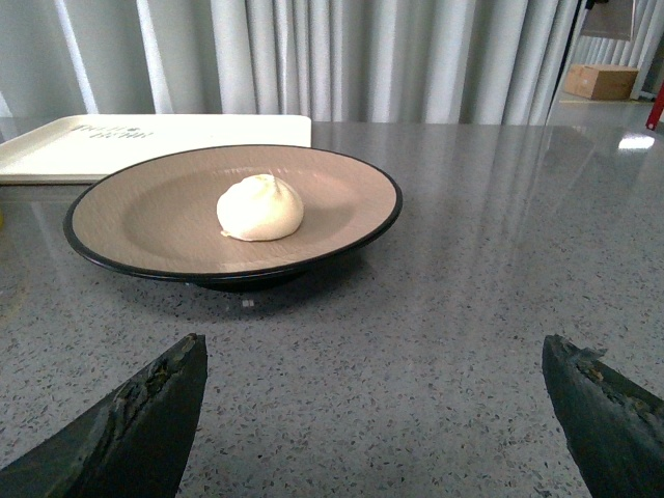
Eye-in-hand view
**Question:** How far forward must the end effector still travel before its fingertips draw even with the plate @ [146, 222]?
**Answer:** Estimated 185 mm.

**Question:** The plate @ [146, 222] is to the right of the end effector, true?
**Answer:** Nope.

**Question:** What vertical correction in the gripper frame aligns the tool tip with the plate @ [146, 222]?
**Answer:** The gripper should go 56 mm down.

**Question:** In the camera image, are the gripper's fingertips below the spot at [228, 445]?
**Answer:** Nope.

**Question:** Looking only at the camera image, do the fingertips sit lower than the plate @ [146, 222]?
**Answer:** Yep.

